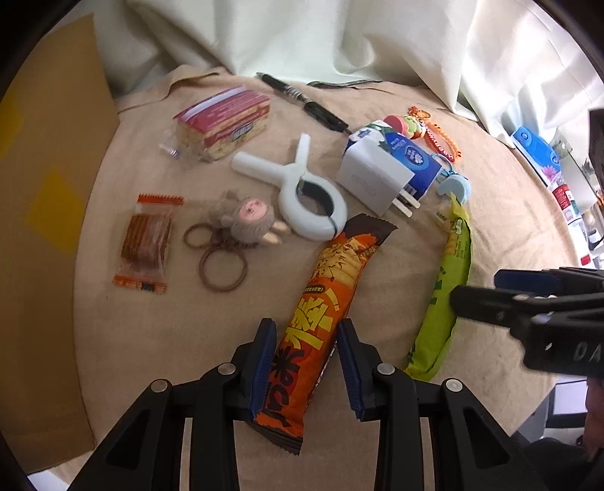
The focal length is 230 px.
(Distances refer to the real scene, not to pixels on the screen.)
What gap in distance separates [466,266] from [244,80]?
298 millimetres

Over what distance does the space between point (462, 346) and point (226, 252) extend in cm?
18.2

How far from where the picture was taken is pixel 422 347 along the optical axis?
122 mm

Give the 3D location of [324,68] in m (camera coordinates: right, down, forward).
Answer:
(0.030, -0.252, 0.235)

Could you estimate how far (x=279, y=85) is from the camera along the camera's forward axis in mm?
211

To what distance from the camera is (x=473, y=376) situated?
0.127 m

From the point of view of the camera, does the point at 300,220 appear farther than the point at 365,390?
Yes

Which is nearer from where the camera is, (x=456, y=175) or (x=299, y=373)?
(x=299, y=373)

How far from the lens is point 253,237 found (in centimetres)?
13.7

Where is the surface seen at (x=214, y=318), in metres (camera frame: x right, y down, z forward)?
(-0.052, 0.036, 0.127)

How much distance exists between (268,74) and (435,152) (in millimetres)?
219

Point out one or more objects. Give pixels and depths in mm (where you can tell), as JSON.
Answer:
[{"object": "cardboard box", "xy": [42, 212]}, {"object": "orange snack bar", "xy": [325, 317], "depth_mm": 115}, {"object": "plush hair tie", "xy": [242, 223]}, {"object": "white clip", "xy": [302, 200]}]

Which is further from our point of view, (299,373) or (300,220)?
(300,220)

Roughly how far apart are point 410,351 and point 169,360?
0.149 meters

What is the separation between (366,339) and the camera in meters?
0.133

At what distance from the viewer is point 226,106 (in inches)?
5.82

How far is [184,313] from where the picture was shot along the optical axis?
125 millimetres

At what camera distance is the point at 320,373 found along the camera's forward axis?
4.38 inches
